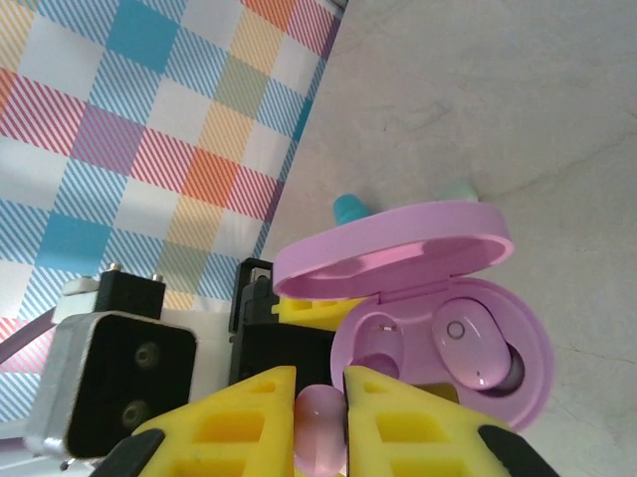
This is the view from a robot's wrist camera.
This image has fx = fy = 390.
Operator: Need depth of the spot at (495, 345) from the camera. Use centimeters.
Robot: 9.0 cm
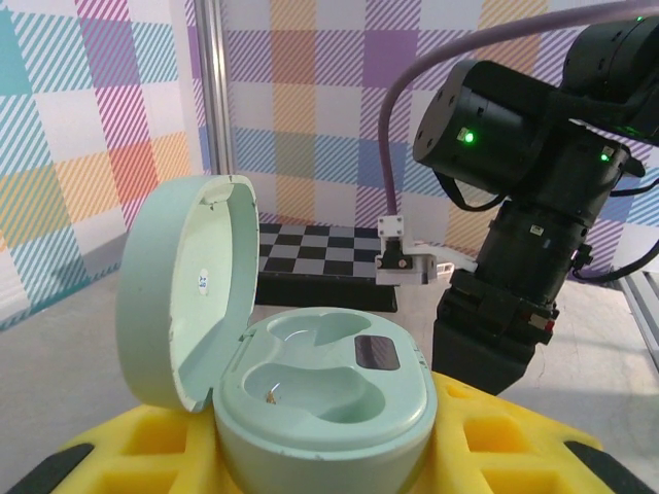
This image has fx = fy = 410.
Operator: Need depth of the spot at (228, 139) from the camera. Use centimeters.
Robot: 82.4 cm
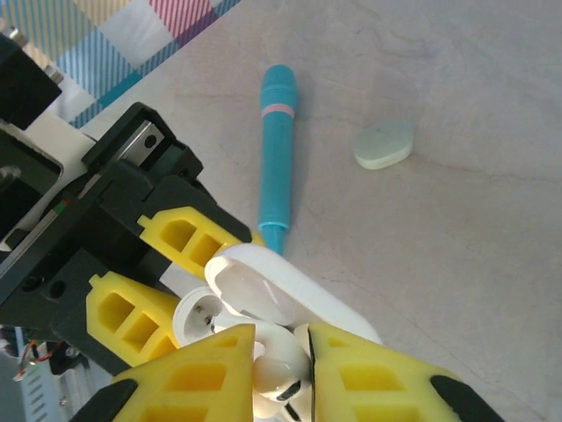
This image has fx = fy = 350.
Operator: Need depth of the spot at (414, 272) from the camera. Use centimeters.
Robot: 30.2 cm
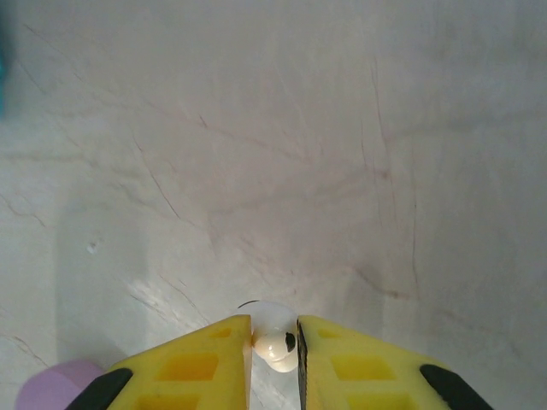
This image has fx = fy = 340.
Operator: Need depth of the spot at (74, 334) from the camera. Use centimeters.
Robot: 18.4 cm
